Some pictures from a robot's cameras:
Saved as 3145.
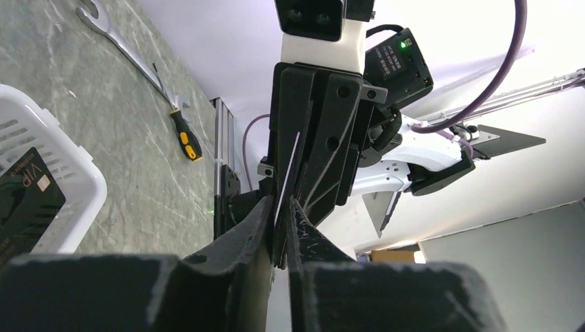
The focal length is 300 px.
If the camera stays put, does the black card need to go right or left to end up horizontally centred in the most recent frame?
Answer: Right.
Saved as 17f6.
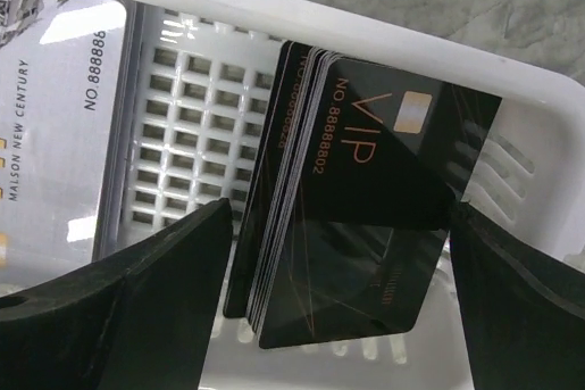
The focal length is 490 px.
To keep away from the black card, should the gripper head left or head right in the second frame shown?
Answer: Left.
